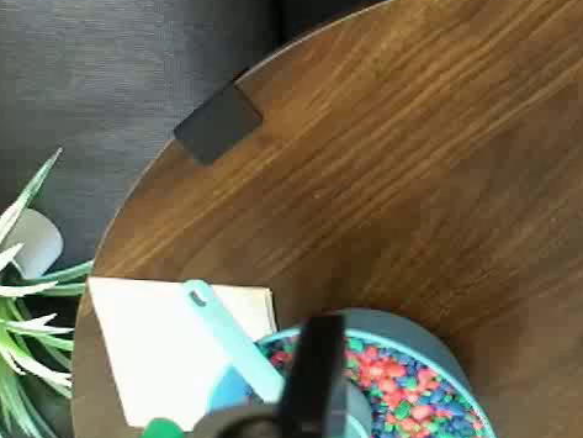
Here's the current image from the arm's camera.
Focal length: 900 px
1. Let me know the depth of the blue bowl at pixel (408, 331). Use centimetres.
49.4 cm.
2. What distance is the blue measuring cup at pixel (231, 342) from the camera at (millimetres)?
479 mm.
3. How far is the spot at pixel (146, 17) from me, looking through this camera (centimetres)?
118.4 cm.
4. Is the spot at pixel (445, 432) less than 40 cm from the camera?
No.
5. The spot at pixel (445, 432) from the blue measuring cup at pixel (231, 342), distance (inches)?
5.4 in.
